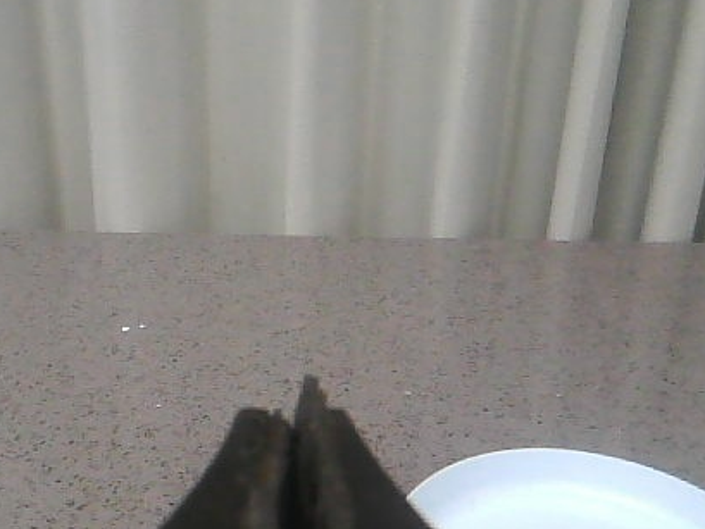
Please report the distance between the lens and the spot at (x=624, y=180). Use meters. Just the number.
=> 0.782
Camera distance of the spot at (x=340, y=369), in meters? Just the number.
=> 0.555
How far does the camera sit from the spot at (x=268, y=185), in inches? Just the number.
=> 29.9
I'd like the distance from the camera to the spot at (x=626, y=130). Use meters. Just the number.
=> 0.764
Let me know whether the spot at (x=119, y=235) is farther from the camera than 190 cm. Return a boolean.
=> False
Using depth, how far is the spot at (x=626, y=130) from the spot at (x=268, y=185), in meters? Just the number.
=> 0.319
